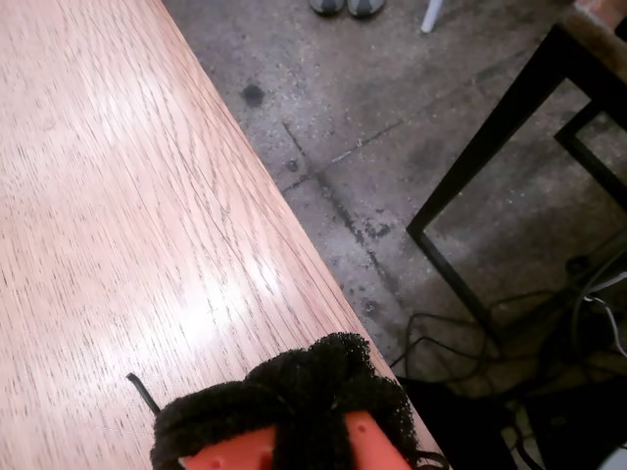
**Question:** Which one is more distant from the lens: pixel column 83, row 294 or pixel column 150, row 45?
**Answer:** pixel column 150, row 45

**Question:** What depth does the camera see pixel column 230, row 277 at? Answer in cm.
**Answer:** 11.7 cm

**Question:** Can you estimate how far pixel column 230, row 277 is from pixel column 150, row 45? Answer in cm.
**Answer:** 12.4 cm

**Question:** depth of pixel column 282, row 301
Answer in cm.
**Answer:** 11.2 cm

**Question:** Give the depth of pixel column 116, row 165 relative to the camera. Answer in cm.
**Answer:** 13.8 cm

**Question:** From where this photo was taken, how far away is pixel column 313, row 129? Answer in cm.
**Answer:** 52.2 cm

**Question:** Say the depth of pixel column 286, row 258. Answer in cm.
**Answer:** 11.7 cm

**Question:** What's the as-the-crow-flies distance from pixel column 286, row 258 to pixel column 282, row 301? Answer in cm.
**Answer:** 1.5 cm

